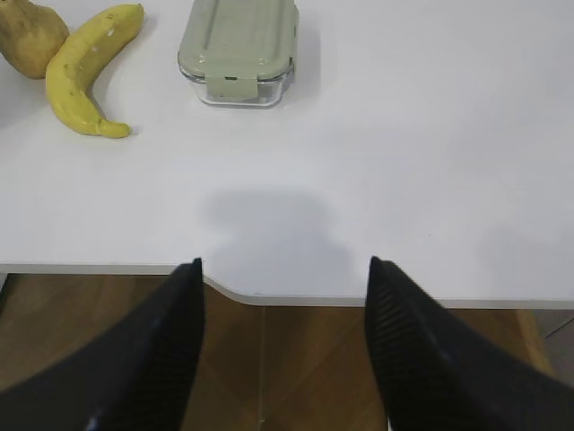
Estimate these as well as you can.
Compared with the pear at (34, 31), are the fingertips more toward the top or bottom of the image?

Bottom.

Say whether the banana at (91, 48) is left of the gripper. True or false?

True.

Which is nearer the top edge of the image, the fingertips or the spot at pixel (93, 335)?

The fingertips.

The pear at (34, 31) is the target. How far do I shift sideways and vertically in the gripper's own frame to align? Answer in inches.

Left by 9.0 in and up by 1.7 in.

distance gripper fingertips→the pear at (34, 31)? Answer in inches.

About 16.7 in.

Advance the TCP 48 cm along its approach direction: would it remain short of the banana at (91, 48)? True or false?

False.

